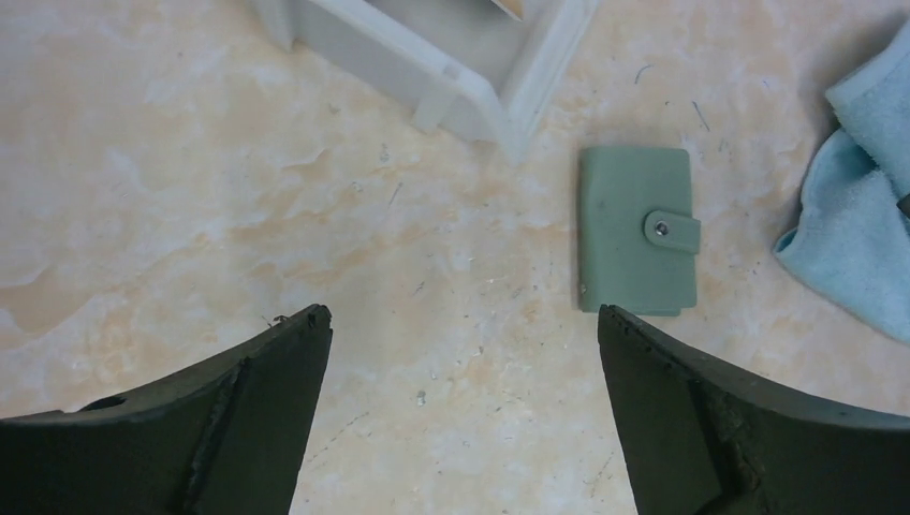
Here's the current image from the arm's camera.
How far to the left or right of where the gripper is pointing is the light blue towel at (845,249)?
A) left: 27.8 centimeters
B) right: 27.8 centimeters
B
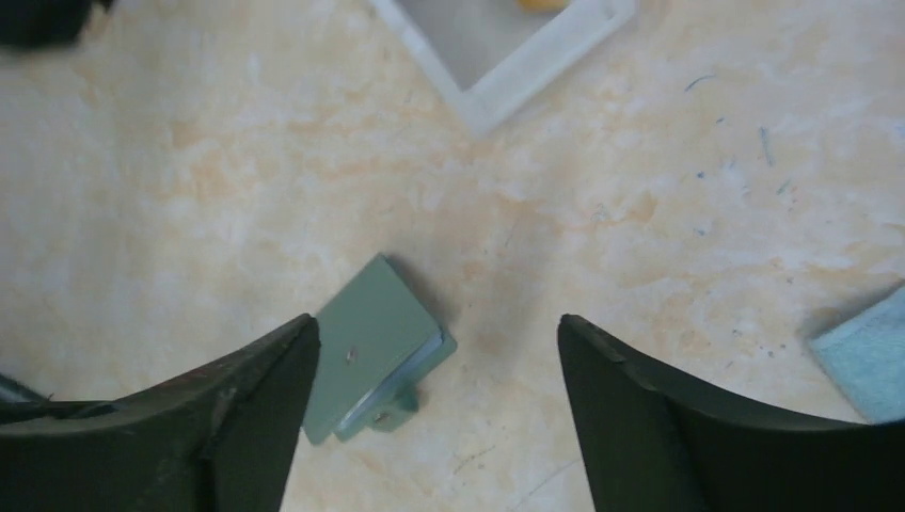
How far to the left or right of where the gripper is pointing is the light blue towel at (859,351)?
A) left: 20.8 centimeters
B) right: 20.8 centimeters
B
